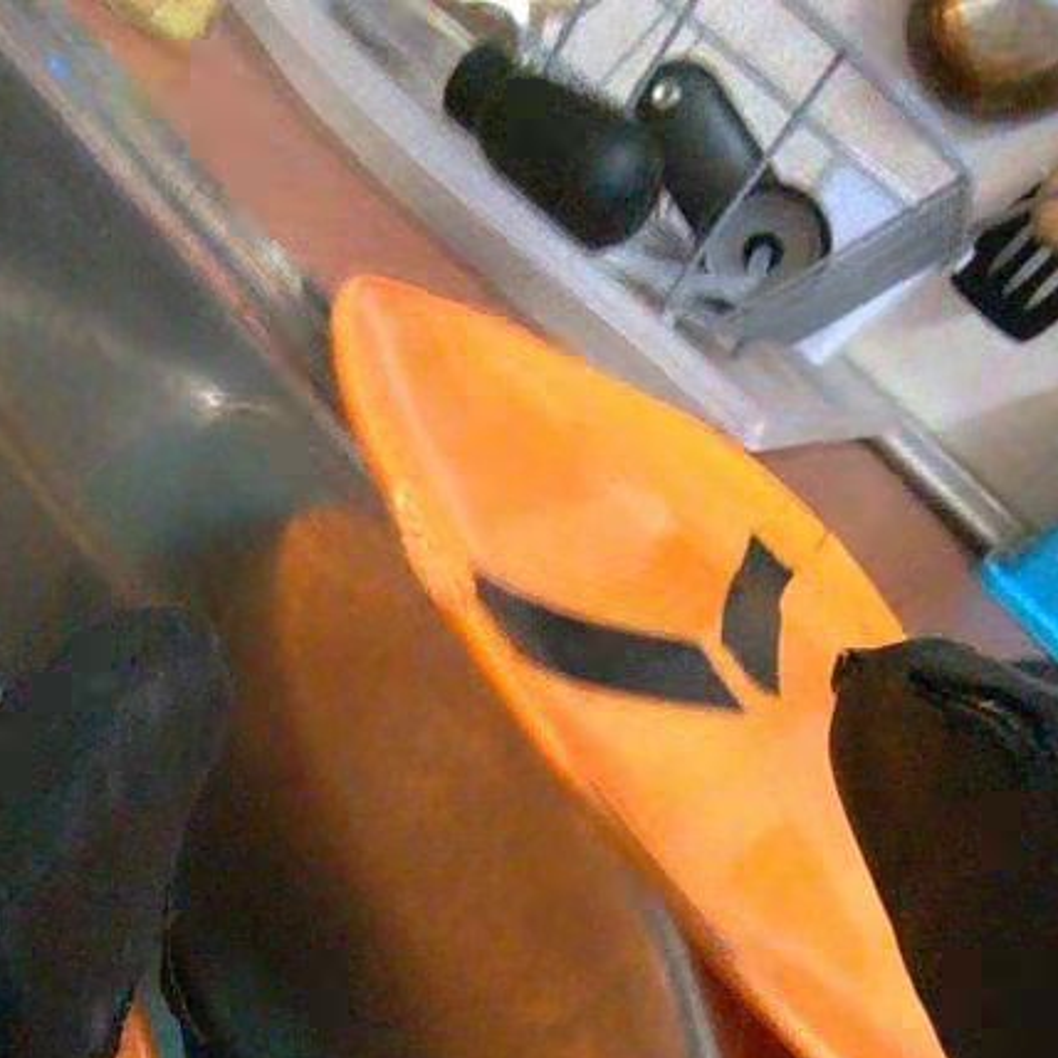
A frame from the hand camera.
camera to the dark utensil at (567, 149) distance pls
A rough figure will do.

329 millimeters.

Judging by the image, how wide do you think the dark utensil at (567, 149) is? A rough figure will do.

38 millimeters.

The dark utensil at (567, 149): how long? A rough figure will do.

85 millimeters.

